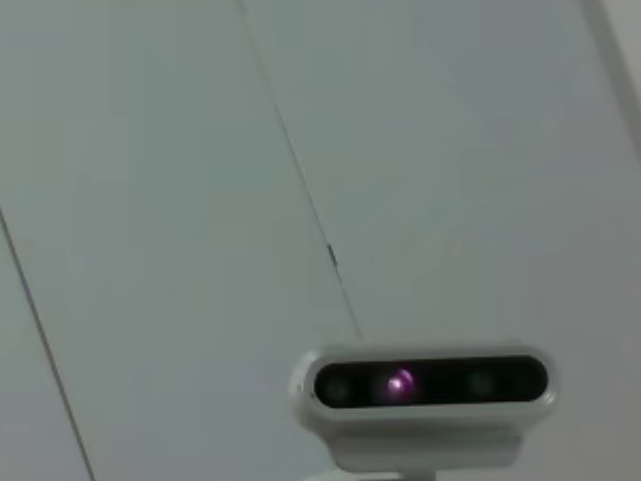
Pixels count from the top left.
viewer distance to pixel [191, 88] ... 5 feet
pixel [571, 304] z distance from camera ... 5 feet
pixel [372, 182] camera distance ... 5 feet
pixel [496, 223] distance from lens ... 5 feet
